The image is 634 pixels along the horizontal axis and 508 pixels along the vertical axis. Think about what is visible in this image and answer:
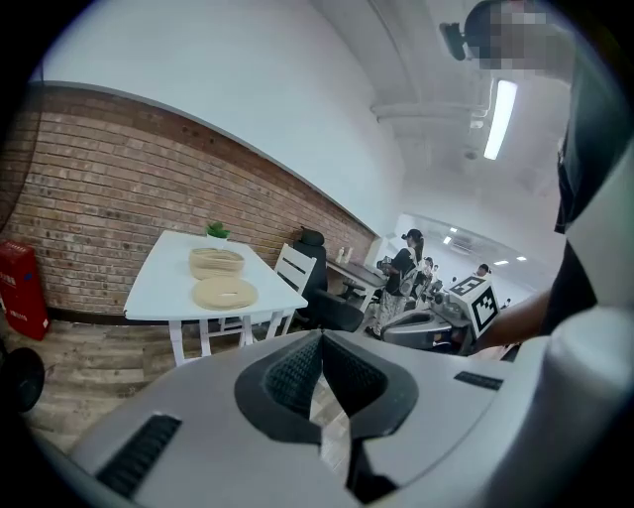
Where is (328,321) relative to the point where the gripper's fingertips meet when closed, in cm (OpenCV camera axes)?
(6.2, 47.1, 100.8)

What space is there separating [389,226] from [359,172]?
5.278ft

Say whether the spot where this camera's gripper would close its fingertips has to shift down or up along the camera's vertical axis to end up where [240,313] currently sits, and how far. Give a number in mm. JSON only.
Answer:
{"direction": "down", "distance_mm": 120}

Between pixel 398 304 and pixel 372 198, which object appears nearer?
pixel 398 304

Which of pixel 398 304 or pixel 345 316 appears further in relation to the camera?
pixel 398 304

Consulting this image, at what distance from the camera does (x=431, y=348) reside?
187 mm

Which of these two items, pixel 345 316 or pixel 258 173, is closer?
pixel 258 173

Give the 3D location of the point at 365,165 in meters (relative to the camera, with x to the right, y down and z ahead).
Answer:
(0.577, -1.145, 1.689)

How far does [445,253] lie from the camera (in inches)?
152.26

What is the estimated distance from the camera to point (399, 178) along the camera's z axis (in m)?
2.586

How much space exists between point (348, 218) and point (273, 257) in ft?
3.936

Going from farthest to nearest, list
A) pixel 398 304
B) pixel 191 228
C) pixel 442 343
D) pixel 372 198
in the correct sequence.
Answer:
pixel 372 198
pixel 398 304
pixel 191 228
pixel 442 343

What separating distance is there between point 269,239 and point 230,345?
0.968m

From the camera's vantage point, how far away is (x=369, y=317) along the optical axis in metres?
2.440

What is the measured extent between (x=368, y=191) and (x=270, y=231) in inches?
56.90

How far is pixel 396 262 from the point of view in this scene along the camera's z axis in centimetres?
160.4

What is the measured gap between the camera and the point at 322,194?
4.939 feet

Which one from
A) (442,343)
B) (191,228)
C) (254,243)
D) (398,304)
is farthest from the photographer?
(398,304)

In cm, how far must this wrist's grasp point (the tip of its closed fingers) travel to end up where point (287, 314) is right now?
105.1

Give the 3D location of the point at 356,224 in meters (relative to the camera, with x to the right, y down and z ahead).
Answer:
(0.574, -0.480, 2.280)

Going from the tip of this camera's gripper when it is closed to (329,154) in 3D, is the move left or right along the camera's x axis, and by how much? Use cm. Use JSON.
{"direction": "right", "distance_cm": 8.5}

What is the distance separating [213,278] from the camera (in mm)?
465

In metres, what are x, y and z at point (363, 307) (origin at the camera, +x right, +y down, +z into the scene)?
(0.483, 0.575, 1.575)

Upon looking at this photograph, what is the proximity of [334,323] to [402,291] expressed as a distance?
0.972m

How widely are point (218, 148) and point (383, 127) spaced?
85.99 inches

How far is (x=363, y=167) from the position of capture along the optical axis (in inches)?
66.03

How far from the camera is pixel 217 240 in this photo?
667 mm
